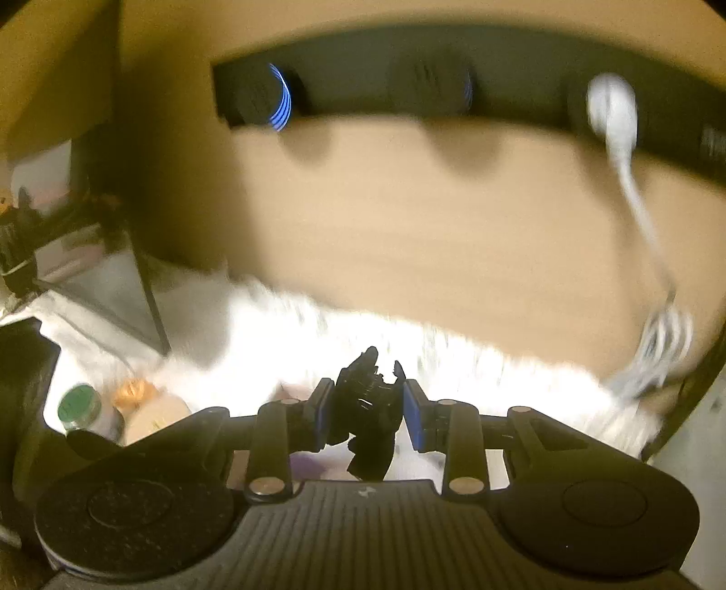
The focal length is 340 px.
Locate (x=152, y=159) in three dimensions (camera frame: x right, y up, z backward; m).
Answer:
(-0.319, 0.223, -0.386)

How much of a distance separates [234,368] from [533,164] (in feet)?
1.236

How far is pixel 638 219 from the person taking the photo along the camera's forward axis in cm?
19.9

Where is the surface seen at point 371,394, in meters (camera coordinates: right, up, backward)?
(0.001, -0.032, -0.126)

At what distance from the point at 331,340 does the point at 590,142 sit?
311mm

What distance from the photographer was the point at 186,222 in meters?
0.423

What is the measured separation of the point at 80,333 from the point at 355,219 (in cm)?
53.0

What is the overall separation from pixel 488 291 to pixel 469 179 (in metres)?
0.104

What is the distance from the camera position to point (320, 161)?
11.75 inches

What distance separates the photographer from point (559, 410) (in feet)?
0.965

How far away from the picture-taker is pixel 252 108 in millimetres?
250

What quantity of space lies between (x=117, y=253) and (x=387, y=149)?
299 millimetres

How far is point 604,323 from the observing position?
0.257 metres

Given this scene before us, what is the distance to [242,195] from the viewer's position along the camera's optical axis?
35.8 cm

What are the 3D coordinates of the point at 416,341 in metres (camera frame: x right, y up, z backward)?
(0.048, -0.031, -0.346)

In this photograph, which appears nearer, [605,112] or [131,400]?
[605,112]

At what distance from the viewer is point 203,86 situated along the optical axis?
29.1cm

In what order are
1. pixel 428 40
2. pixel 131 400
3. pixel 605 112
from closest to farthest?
1. pixel 605 112
2. pixel 428 40
3. pixel 131 400

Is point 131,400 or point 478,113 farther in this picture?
point 131,400

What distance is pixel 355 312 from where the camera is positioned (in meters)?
0.379

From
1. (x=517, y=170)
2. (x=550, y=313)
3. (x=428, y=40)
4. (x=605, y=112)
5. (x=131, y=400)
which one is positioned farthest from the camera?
(x=131, y=400)

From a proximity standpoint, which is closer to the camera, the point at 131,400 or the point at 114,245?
the point at 114,245

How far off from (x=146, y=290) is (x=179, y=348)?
12.9 cm
